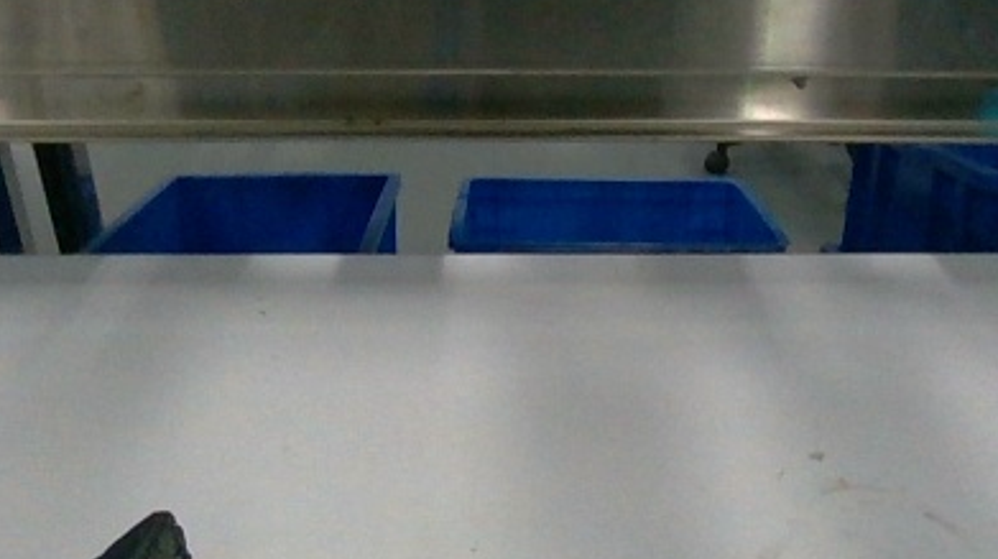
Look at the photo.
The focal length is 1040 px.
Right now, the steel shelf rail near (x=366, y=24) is 0.40 metres from the gripper tips.
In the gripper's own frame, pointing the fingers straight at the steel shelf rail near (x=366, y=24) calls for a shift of 0.08 metres left and 0.05 metres down.
